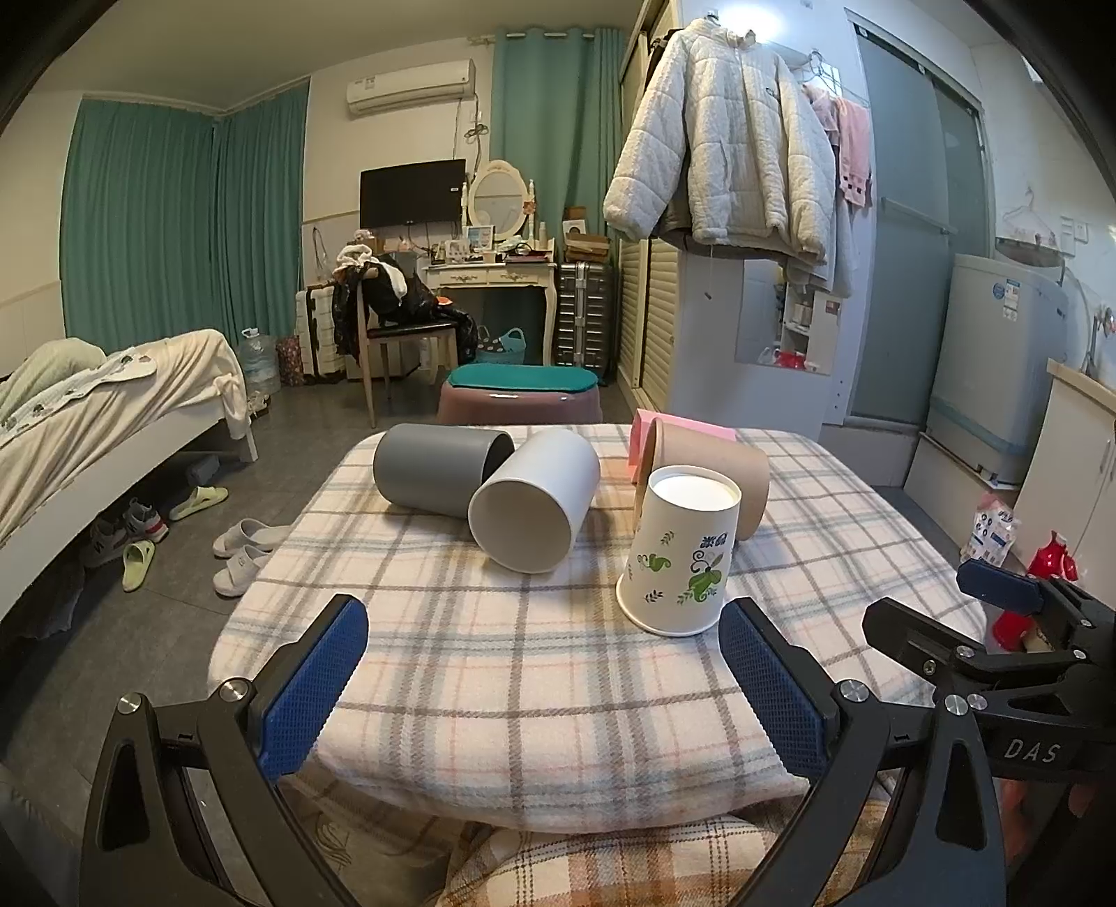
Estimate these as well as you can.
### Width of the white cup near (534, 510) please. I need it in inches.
2.6 inches

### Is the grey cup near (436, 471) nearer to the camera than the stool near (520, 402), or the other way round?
The grey cup

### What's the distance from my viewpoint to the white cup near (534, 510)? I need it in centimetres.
26.1 centimetres

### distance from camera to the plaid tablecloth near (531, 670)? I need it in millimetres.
214 millimetres

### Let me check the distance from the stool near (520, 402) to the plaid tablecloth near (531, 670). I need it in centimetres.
62.9 centimetres

